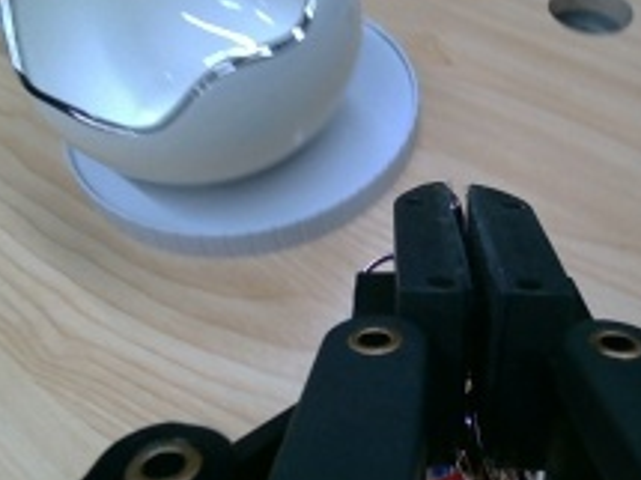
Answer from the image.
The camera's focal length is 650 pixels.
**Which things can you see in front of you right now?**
I can see a glossy white bowl-like object with a wavy silver rim, a pale round base beneath it, a wood-grain surface with a round hole, and my black gripper.

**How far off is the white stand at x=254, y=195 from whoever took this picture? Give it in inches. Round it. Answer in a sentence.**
The distance between the lens and the white stand at x=254, y=195 is 11 inches.

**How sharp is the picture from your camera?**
Slightly soft and blurry

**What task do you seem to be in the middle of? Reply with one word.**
Reaching

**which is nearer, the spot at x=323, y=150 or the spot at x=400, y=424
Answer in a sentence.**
Looking at the spot at x=323, y=150 and the spot at x=400, y=424, the camera sits closer to the spot at x=400, y=424.

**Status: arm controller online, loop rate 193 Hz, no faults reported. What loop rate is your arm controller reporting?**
My arm controller is reporting a loop rate of 193 Hz.

